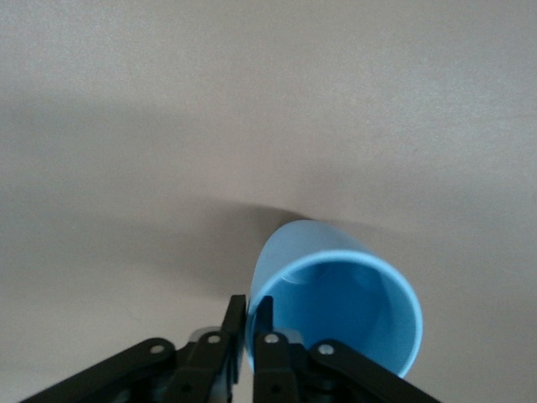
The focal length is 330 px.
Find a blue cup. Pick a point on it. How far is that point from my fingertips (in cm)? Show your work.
Where the fingertips would meet: at (250, 328), depth ≈ 16.4 cm
Blue cup: at (334, 290), depth ≈ 22.5 cm
Ahead = object depth − fingertip depth = 22.5 − 16.4 = 6.1 cm
Right of the fingertips ≈ 5.4 cm
Down from the fingertips ≈ -0.3 cm
Distance = √(ahead² + right² + down²) = √(6.1² + 5.4² + (-0.3)²) = 8.2 cm
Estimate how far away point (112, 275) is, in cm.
23.8
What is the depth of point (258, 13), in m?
0.195
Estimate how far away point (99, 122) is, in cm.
21.0
